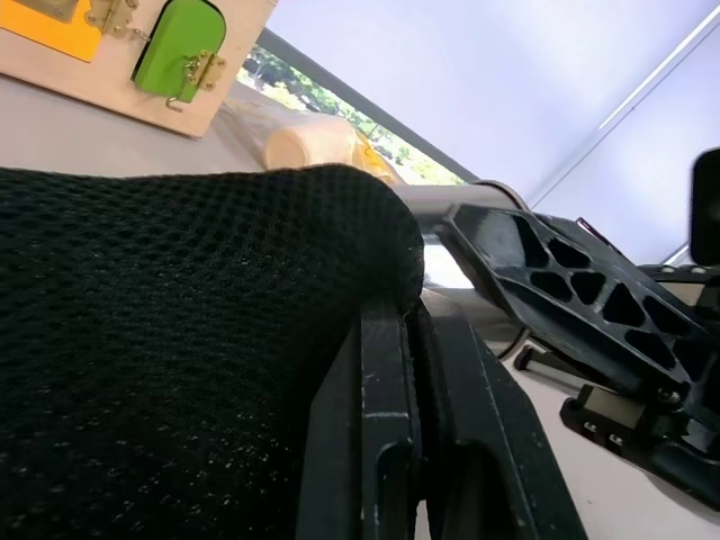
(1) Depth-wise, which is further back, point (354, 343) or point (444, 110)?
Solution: Point (444, 110)
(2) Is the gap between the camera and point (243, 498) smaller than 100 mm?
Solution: Yes
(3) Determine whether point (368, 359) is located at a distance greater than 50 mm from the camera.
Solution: Yes
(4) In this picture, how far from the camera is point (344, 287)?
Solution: ~94 mm
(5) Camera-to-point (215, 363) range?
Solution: ~84 mm
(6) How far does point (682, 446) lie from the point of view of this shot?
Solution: ~99 mm
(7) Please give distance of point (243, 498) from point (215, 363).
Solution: ~24 mm
